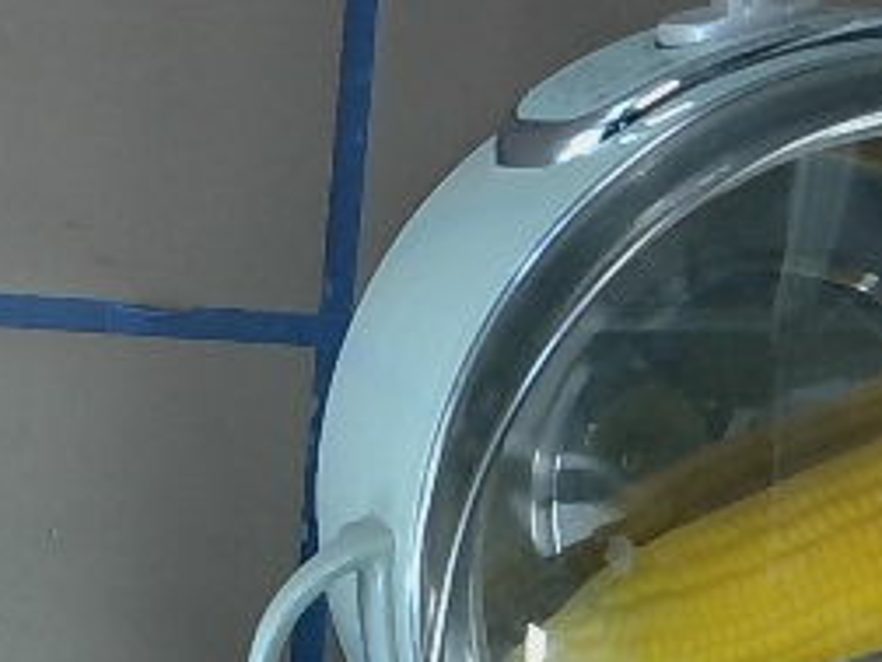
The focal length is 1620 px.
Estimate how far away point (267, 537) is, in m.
0.478
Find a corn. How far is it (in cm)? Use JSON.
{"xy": [855, 555], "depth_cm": 39.7}
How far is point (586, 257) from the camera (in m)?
0.354
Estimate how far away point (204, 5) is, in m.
0.466
